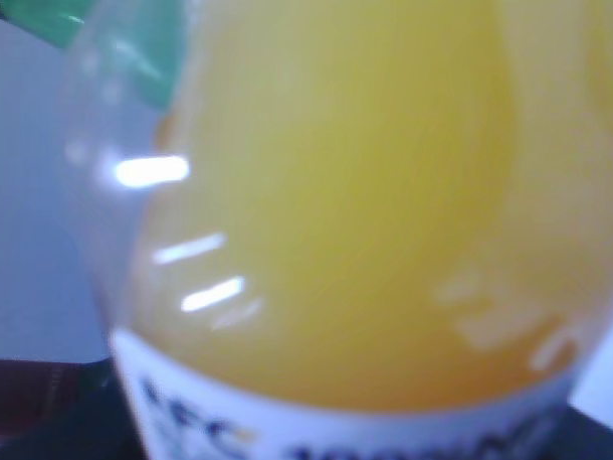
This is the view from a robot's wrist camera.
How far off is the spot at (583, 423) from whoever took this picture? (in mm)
73 millimeters from the camera.
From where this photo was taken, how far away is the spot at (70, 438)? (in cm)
Roughly 7 centimeters from the viewpoint.
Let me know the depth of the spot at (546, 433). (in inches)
The camera is 3 inches from the spot at (546, 433).
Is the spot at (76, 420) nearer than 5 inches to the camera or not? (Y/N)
Y.
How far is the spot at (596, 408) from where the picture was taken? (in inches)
Depth: 7 inches.
